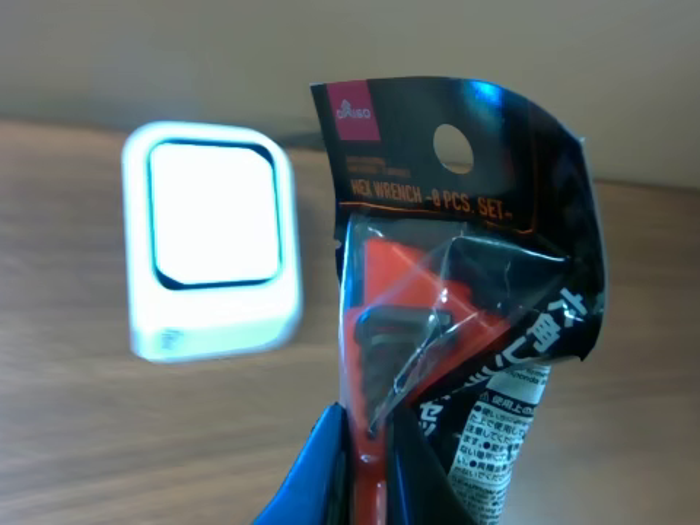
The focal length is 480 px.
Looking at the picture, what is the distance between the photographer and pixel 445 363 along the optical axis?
0.316ft

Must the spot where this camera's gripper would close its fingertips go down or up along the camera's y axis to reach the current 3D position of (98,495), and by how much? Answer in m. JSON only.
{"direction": "down", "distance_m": 0.093}

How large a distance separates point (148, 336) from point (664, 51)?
46.0 cm

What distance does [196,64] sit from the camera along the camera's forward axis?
13.24 inches

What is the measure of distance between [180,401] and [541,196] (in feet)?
0.877

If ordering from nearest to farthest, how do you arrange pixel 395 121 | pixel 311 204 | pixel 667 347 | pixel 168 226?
pixel 395 121 → pixel 168 226 → pixel 311 204 → pixel 667 347

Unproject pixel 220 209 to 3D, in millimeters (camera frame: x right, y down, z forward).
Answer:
(-73, -30, 271)

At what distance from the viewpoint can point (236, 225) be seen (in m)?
0.274

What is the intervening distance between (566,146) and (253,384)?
0.271m

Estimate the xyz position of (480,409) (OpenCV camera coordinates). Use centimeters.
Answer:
(2.7, 3.1, 9.8)

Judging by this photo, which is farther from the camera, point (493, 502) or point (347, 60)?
point (347, 60)

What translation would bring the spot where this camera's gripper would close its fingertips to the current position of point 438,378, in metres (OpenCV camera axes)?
(0.015, -0.010, 0.001)

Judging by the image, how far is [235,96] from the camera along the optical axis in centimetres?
37.1

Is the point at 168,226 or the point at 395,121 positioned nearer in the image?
the point at 395,121

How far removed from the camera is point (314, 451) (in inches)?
2.91

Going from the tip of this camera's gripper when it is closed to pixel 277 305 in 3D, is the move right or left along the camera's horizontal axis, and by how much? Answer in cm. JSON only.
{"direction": "left", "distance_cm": 4.5}

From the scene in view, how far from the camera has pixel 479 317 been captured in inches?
3.83

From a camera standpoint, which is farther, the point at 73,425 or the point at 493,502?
the point at 73,425

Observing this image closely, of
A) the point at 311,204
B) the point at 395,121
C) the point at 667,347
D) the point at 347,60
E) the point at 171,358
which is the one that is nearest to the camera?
the point at 395,121

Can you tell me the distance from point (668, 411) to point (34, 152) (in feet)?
1.884

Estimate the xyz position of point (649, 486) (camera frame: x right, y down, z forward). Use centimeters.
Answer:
(25.9, 19.4, 39.4)

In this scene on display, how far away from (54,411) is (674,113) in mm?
590

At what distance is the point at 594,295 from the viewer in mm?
92

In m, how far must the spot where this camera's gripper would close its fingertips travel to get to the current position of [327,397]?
0.242

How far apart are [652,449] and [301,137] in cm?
42.1

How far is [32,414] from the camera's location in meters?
0.267

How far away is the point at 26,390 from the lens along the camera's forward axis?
10.66 inches
